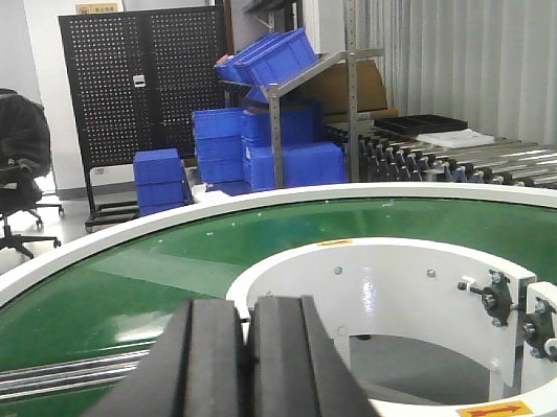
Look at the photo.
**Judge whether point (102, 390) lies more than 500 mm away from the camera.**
Yes.

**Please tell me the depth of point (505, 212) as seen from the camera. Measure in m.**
About 1.473 m.

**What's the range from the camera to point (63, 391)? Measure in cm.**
About 76.4 cm.

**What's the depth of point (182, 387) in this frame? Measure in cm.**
About 8.8 cm.

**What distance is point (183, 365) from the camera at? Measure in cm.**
About 9.4 cm.

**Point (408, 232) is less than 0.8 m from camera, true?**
No.

